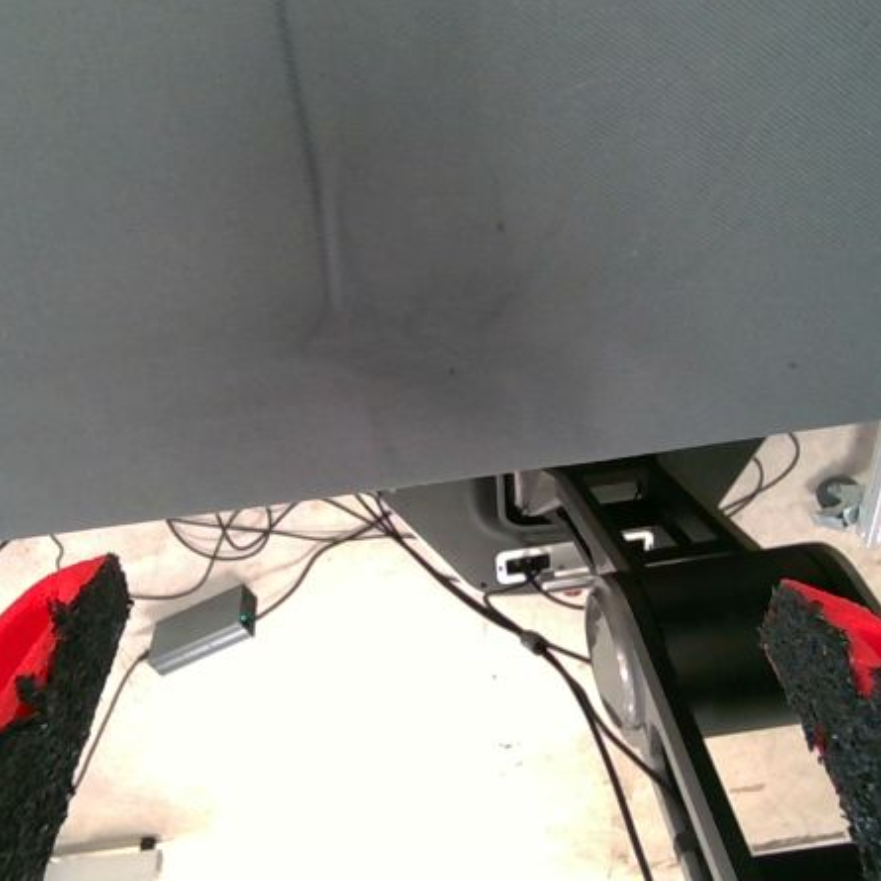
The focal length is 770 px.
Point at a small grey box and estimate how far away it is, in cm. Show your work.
Position in the image: (212, 624)
Endpoints: (149, 652), (254, 607)
Apparent size = sqrt((254 - 149)^2 + (652 - 607)^2) = 114 px
Physical size: about 22.0 cm
Distance from the camera = focal length * physical size / apparent size = 770 * 22.0 / 114 = 148.6 cm
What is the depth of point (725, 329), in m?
0.23
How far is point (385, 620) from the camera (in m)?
1.54
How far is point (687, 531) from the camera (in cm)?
72.6
